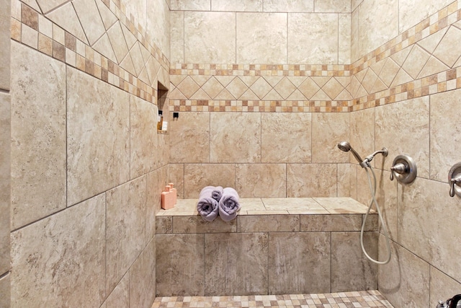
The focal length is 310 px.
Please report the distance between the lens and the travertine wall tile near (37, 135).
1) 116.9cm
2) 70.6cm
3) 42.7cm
2
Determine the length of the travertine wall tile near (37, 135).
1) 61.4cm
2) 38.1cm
2
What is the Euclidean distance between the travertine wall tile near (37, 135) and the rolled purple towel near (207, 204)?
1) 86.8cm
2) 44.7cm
1
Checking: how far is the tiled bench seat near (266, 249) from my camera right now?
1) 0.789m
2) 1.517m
2
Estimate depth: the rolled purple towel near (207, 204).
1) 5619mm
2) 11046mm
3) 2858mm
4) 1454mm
4
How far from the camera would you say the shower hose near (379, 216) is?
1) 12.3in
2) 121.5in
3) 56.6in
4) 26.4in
3
